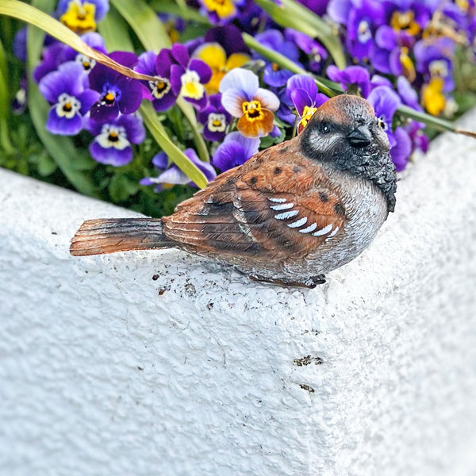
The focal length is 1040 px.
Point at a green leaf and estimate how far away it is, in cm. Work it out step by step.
Position in the image: (170, 146)
Edge pixels: (140, 106), (203, 187)
Apparent size = sqrt((203 - 140)^2 + (187 - 106)^2) = 103 px
Actual size ≈ 5.1 cm
Depth = focal length * actual size / apparent size = 1040 * 5.1 / 103 = 51.5 cm
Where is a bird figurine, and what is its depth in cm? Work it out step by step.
Position in the image: (279, 204)
Edge pixels: (72, 254), (393, 168)
Apparent size = sqrt((393 - 72)^2 + (254 - 168)^2) = 332 px
Actual size ≈ 14.1 cm
Depth = focal length * actual size / apparent size = 1040 * 14.1 / 332 = 44.2 cm
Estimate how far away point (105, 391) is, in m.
0.53
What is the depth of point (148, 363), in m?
0.50
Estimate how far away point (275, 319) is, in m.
0.45
